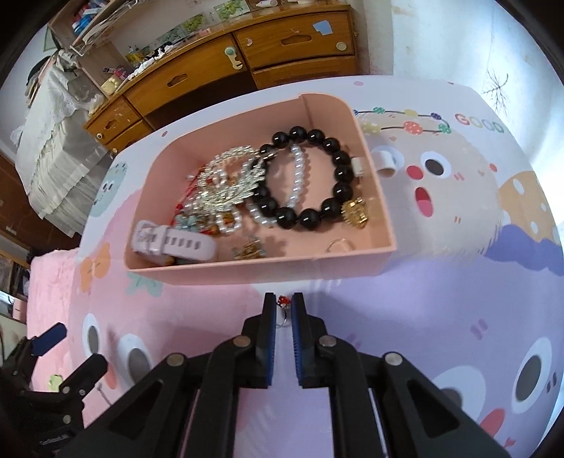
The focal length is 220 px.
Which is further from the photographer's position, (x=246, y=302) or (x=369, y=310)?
(x=246, y=302)

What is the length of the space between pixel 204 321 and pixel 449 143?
26.4 centimetres

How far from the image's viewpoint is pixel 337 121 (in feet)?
0.45

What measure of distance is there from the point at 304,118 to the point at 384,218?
0.12 m

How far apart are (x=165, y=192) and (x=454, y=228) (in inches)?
9.45

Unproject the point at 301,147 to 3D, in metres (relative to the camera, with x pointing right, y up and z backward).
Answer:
(0.016, 0.083, -0.173)

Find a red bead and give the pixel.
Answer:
(283, 301)

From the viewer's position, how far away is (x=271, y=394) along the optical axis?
11.4cm

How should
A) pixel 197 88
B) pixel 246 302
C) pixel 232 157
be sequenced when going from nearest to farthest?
pixel 246 302 → pixel 232 157 → pixel 197 88

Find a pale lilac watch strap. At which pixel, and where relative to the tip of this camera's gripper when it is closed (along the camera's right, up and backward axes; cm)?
[169, 243], offset (-6.9, 3.6, 1.3)

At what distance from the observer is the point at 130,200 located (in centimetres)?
23.4

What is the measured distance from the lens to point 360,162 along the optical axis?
0.405 feet

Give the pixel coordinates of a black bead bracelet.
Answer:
(338,155)

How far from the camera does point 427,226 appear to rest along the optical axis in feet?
0.41

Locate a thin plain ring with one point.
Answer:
(340, 245)

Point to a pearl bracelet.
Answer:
(298,176)

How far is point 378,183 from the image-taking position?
0.09 meters

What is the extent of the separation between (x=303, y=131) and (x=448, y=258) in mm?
146

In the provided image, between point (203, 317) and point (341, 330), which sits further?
point (203, 317)

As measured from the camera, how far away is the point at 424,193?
13.4cm

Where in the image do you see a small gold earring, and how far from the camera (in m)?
(249,251), 0.138 m

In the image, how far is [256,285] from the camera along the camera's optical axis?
14.5 cm

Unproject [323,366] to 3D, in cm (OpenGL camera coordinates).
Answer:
(1.4, -4.4, -6.7)
